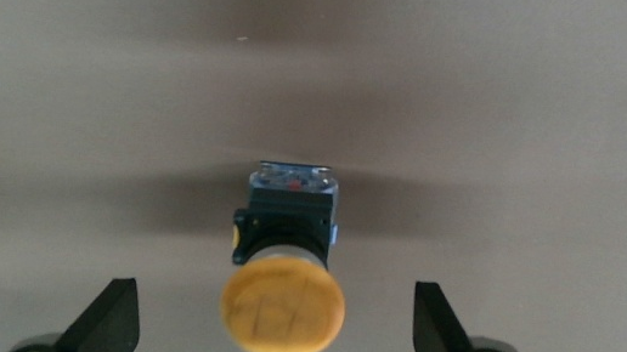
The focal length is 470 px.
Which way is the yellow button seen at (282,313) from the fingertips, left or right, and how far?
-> 2mm right
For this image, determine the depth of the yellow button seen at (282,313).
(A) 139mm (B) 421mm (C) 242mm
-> (A) 139mm
